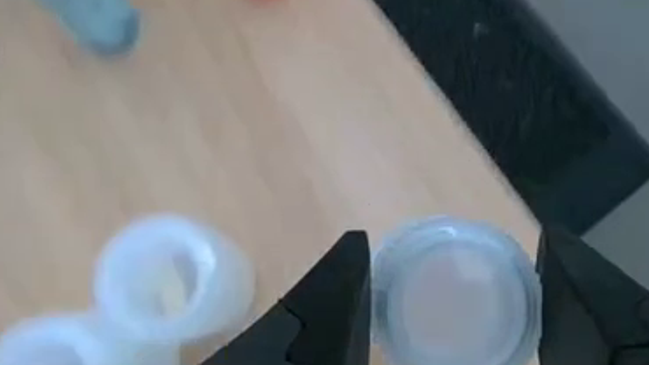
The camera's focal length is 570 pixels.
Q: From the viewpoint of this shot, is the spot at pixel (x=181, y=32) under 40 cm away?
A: yes
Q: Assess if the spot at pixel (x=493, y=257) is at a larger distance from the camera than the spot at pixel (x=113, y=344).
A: no
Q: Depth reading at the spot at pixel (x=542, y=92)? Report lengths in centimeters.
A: approx. 62.6 cm
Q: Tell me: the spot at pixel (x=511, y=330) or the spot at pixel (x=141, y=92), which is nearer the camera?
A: the spot at pixel (x=511, y=330)
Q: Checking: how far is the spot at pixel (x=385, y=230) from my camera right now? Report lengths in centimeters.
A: approx. 20.9 cm
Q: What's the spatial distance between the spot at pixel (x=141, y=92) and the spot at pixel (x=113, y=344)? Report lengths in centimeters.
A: approx. 10.7 cm
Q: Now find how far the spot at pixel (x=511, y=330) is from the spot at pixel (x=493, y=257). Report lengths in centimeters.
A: approx. 1.2 cm
